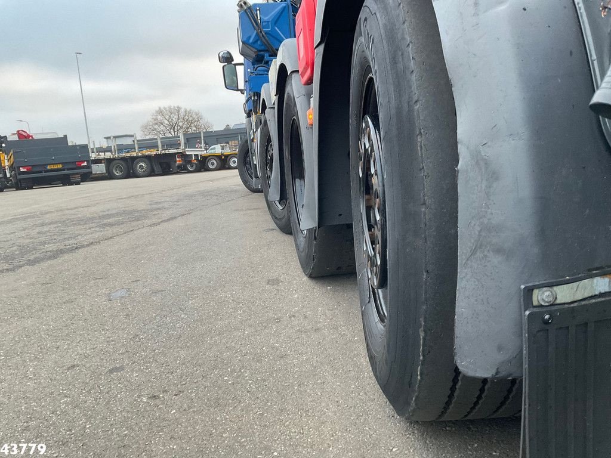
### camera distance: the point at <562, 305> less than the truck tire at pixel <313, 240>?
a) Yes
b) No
a) Yes

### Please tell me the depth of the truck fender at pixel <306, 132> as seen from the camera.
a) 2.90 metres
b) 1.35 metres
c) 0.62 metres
a) 2.90 metres

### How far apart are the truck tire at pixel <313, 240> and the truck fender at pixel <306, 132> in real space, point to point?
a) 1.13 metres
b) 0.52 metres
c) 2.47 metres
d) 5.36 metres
b) 0.52 metres

